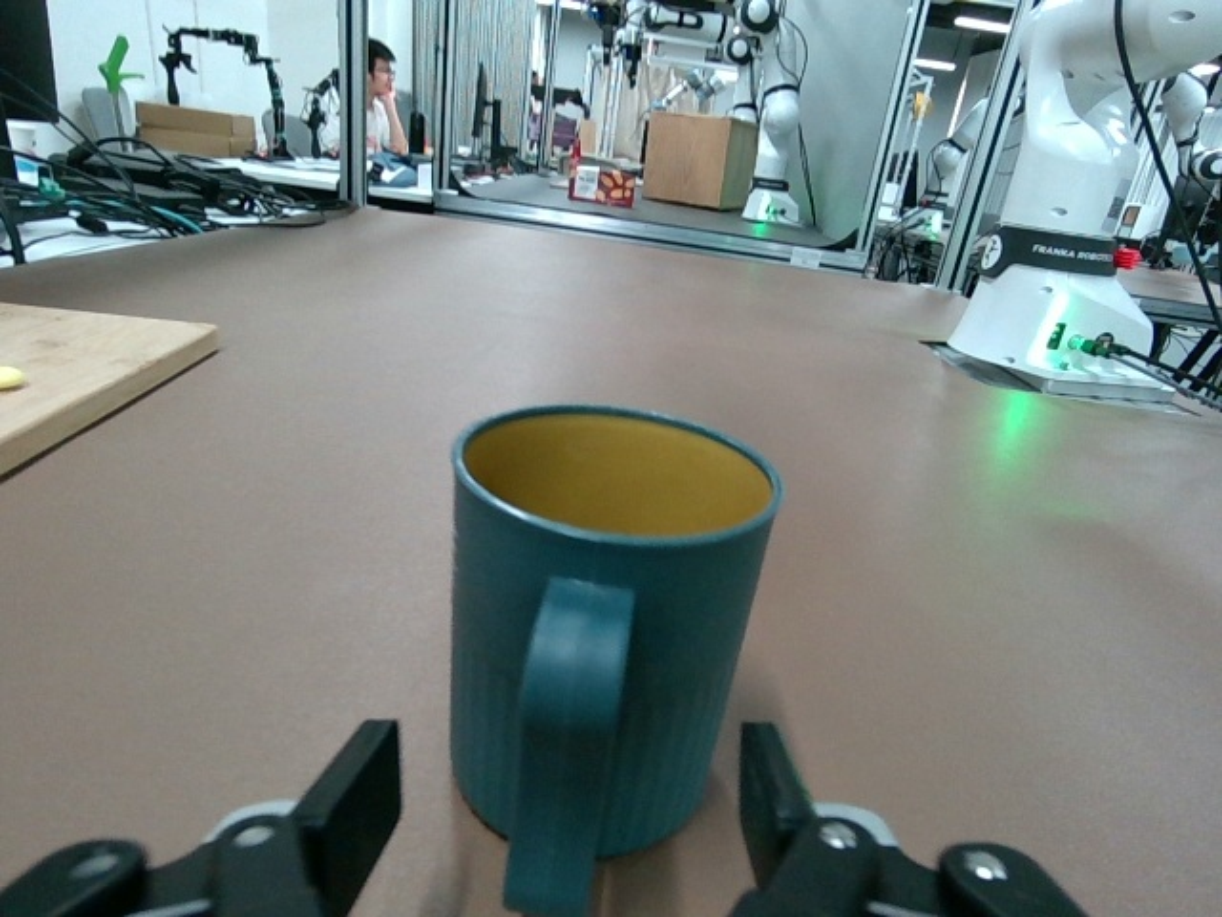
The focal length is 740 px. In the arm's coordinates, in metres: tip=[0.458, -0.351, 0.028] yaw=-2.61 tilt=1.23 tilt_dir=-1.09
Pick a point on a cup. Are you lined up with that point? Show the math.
Cup: at (611, 575)
Where the gripper would land if it went straight down: (570, 746)
Gap right in the picture ≈ 0.004 m
Gap up in the picture ≈ 0.000 m
Picture right, in the arm's axes = (cos(yaw), sin(yaw)) = (cos(-2.61), sin(-2.61)) = (-0.862, -0.507)
Picture up, in the arm's axes = (-sin(yaw), cos(yaw)) = (0.507, -0.862)
Move = gap right * picture right + gap up * picture up = 0.004 * (-0.862, -0.507) + 0.000 * (0.507, -0.862) = (-0.003, -0.002) m
Target = tip + move = (0.458, -0.351) + (-0.003, -0.002) = (0.455, -0.353) m
Distance to move = sqrt((-0.003)^2 + (-0.002)^2) = 0.004 m
Lined up (within 0.02 m)? 0.004 < 0.02, so yes
